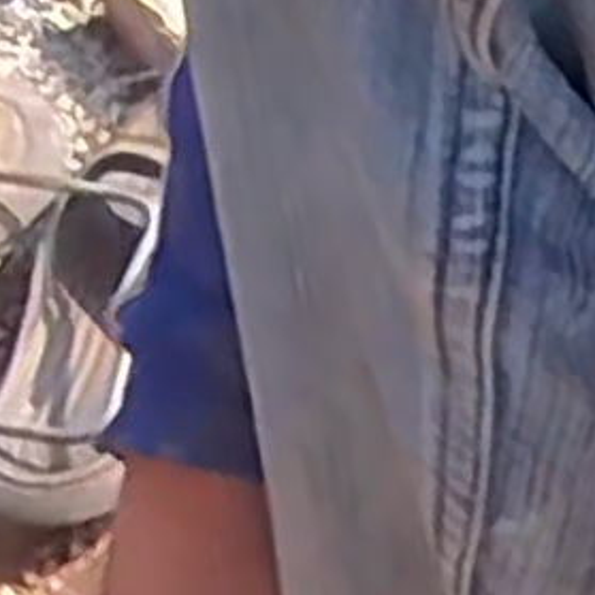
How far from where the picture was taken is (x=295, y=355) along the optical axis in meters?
0.309

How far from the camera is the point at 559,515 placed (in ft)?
0.914

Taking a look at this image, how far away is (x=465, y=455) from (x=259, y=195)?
2.40 inches

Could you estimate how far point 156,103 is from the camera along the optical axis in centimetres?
80.6

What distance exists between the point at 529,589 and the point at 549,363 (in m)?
0.064

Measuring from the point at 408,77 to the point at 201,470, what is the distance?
16.3cm

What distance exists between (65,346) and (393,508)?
1.226 ft

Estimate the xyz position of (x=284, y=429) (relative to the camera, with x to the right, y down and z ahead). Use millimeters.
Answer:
(-3, 27, 321)

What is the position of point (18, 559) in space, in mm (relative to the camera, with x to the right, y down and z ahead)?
(-113, 106, 631)

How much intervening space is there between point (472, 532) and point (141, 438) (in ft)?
0.362

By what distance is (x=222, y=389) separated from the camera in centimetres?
37.1

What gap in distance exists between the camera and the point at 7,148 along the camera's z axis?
2.379 feet

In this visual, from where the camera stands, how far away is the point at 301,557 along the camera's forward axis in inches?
13.39

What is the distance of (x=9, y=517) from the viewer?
63.2cm

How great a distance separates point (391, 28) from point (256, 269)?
86 mm

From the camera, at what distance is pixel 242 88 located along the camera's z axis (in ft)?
0.873

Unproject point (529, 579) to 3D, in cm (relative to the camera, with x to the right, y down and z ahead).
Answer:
(4.4, 5.3, 29.2)

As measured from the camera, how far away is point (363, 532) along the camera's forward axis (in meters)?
0.341
